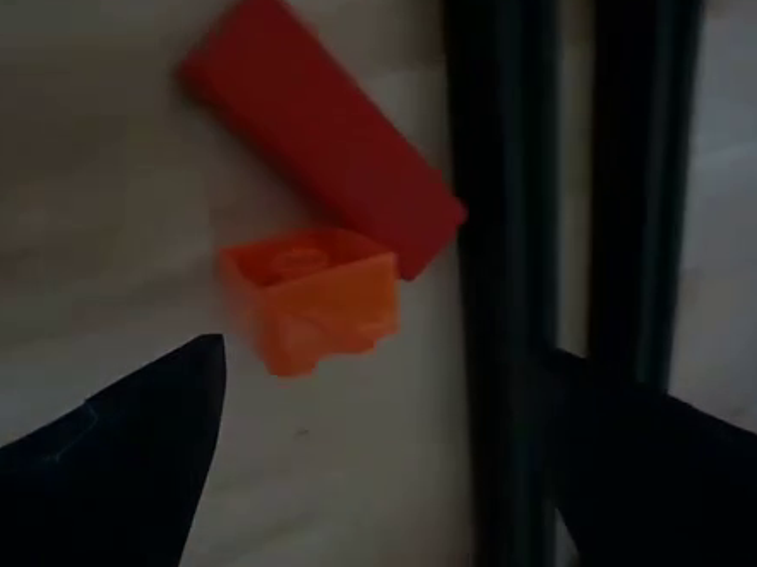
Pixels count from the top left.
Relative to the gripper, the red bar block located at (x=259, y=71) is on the left.
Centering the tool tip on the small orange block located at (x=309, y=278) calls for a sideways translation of 1.4 centimeters to the left.
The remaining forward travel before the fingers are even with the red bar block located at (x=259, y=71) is 2.5 centimeters.
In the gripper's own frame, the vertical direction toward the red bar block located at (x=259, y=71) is up.
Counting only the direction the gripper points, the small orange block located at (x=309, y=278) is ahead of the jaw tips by 0.9 centimeters.
